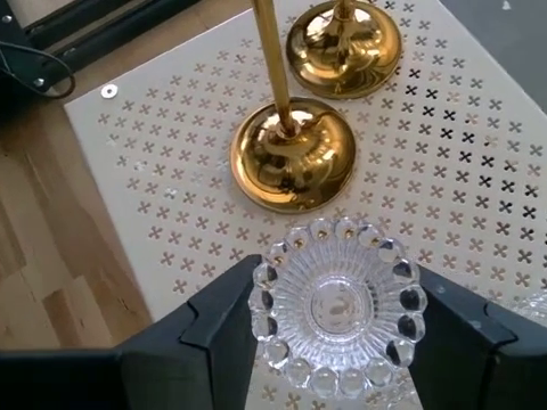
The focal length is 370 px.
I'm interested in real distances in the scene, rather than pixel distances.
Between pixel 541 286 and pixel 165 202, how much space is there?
189 mm

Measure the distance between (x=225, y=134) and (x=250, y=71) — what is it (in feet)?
0.142

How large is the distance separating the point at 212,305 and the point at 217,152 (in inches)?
5.66

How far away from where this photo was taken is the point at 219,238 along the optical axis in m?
0.191

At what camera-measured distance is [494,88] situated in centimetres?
19.3

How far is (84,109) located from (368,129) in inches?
6.63

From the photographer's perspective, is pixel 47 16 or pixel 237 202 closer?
pixel 237 202

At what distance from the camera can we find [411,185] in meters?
0.185

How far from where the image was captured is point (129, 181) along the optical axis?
0.686 feet

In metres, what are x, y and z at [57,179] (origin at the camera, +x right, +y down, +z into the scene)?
(-0.227, -0.027, 0.402)

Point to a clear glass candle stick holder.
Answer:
(339, 306)

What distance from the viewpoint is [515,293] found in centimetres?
16.3

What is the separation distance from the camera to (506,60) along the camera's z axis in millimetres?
1292

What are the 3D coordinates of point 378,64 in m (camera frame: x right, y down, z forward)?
(0.057, -0.077, 0.198)

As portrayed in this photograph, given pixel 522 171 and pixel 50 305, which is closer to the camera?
pixel 522 171

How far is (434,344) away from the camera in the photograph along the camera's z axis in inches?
2.93

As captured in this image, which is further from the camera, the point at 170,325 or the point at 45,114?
the point at 45,114

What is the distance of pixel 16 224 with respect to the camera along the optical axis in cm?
39.1
